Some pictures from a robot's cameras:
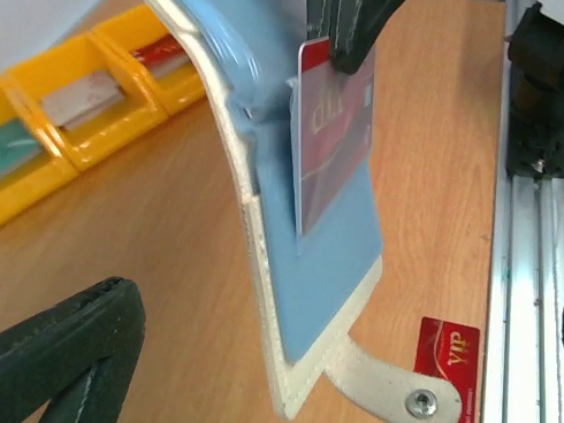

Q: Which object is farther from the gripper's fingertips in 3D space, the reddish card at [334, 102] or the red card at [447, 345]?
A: the red card
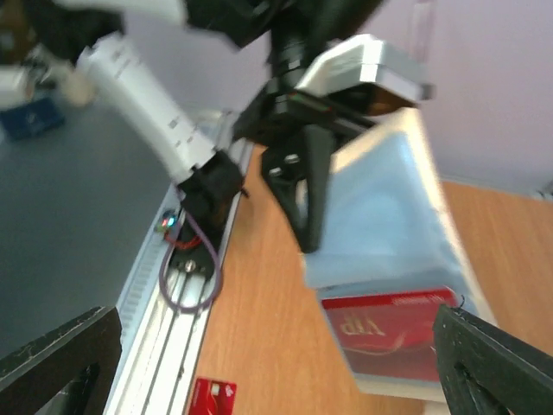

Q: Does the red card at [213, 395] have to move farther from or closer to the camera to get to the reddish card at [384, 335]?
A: closer
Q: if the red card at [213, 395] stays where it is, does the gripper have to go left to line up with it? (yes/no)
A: yes
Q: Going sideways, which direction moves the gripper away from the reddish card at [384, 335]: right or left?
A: left
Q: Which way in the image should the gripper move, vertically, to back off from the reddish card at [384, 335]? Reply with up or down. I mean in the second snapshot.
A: up
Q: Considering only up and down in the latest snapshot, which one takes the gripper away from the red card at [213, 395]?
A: up
